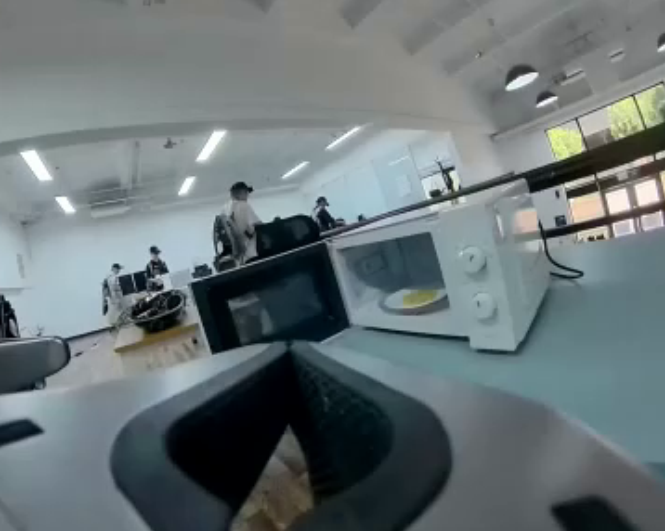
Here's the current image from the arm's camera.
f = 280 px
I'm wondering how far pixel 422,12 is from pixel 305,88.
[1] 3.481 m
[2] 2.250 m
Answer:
2
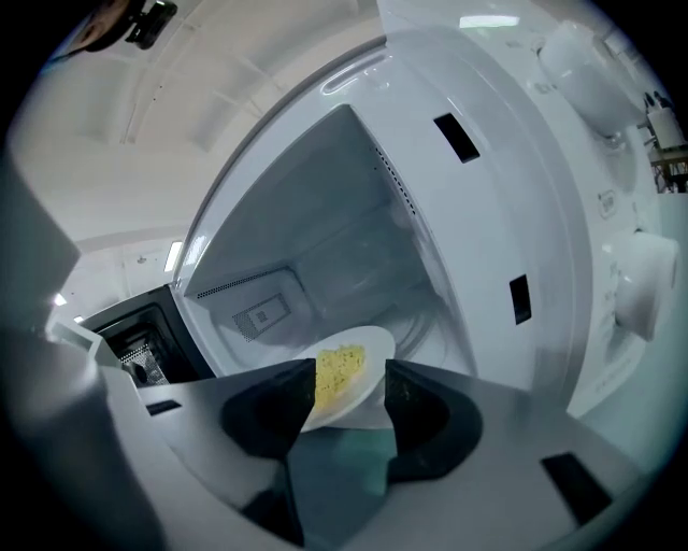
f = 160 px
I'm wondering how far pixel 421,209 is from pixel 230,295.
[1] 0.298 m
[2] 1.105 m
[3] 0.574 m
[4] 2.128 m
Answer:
1
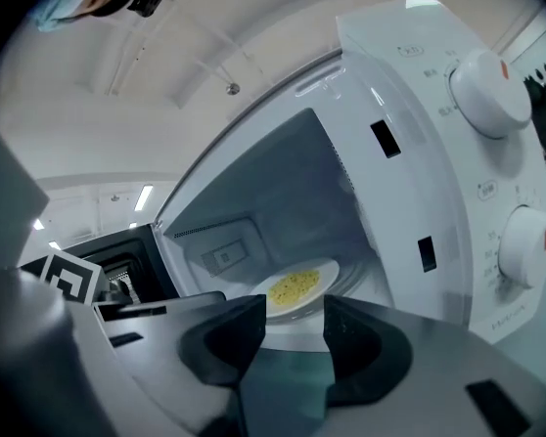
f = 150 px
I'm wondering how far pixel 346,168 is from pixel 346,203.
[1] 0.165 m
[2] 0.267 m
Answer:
2
